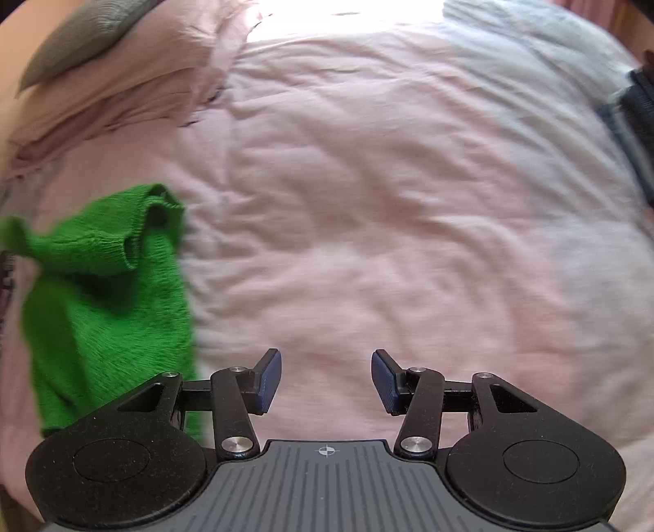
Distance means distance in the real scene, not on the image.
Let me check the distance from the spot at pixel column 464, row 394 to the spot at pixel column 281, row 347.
21.0 cm
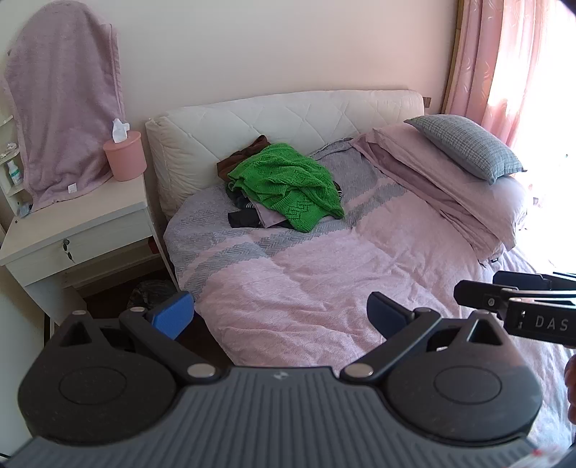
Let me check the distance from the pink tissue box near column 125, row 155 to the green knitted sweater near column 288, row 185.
45.1 cm
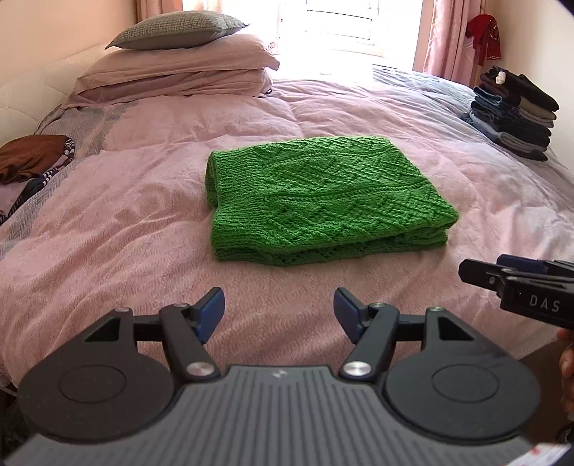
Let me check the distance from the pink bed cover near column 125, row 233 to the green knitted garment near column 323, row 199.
24.1 cm
